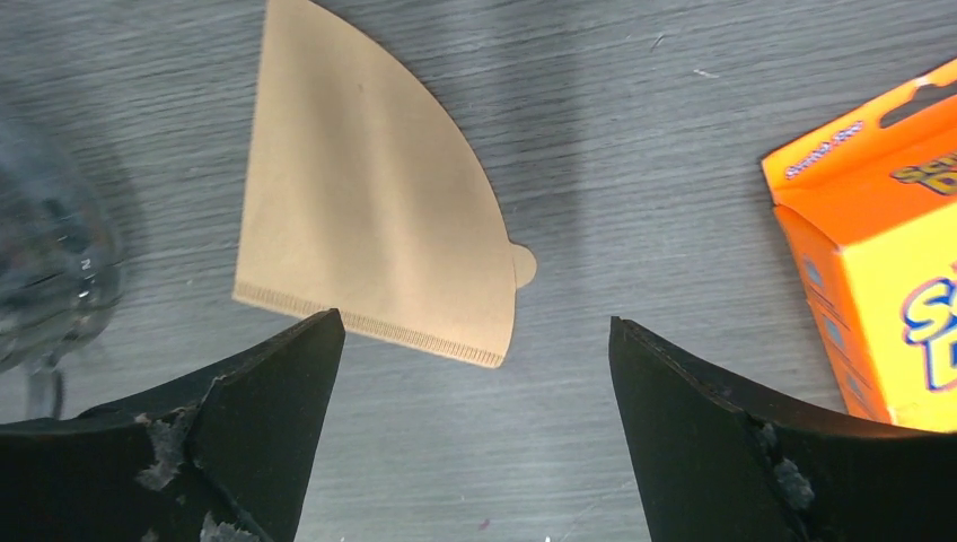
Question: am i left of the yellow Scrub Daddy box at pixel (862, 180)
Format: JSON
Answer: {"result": true}

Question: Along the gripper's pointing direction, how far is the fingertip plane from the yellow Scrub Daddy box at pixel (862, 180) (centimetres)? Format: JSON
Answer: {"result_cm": 3.9}

